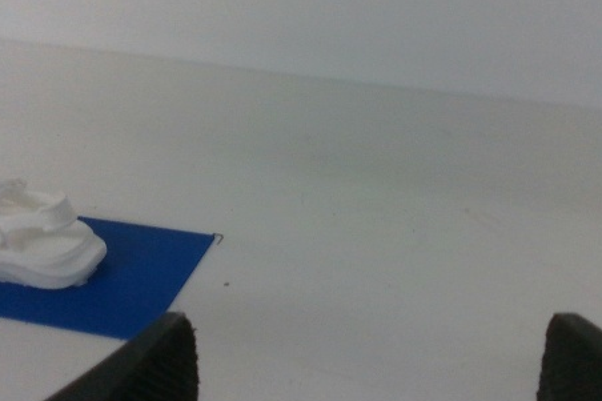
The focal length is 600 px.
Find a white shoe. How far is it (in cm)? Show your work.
Pixel: (4, 233)
Edges: (7, 280), (16, 180)
Size in pixels = sqrt((16 - 7)**2 + (280 - 180)**2) = 100 px
Real size ~ 6.1 cm
Depth = focal length * real size / size in pixels = 600 * 6.1 / 100 = 36.6 cm
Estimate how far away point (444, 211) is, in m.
0.448
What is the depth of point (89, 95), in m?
0.645
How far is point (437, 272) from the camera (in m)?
0.386
